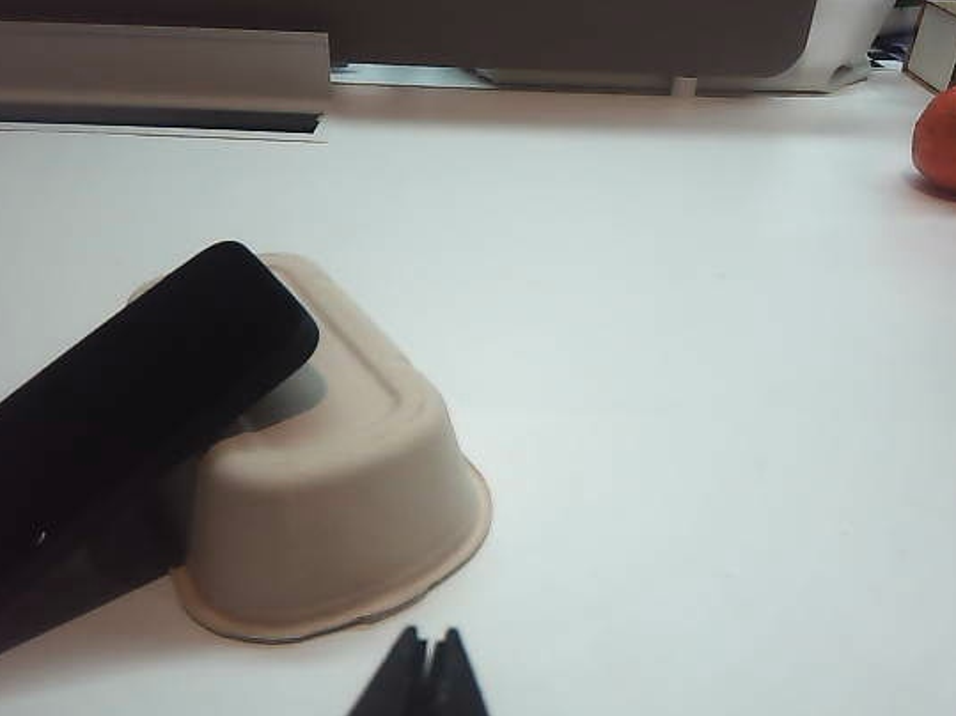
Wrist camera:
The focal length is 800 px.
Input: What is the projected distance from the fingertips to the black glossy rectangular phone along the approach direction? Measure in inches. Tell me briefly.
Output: About 4.7 inches along the axis.
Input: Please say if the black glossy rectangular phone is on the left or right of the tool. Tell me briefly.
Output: Going by the photo, left.
